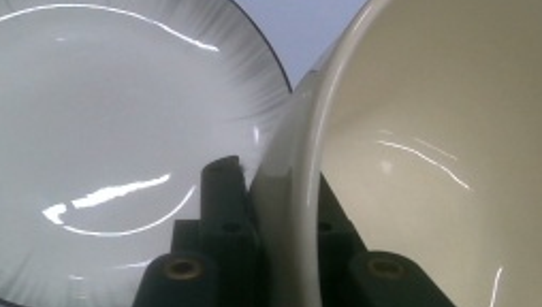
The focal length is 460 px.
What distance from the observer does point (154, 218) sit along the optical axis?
0.197 m

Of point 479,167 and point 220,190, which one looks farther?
point 479,167

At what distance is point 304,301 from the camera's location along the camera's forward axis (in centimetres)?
6.7

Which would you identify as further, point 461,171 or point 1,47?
point 1,47

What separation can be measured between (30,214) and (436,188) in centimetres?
14.8

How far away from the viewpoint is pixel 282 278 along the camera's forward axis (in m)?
0.072

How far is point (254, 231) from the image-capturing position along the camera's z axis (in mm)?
83

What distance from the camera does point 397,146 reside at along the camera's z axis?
0.144 metres

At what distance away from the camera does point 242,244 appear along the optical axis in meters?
0.073

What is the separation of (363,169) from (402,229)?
2.1 centimetres

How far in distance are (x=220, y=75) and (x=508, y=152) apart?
14.1 centimetres

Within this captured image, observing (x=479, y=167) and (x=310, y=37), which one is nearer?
(x=479, y=167)

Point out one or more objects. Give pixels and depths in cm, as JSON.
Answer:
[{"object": "cream bowl", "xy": [508, 143], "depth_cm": 13.6}]

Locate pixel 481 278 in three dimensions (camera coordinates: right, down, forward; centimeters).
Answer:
(6.1, 3.7, 14.2)

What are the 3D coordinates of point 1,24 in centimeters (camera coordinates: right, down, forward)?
(-12.1, -5.8, 19.6)

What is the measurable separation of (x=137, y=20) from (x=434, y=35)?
161 mm

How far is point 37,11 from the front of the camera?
206 millimetres

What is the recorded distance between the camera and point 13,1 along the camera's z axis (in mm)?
200
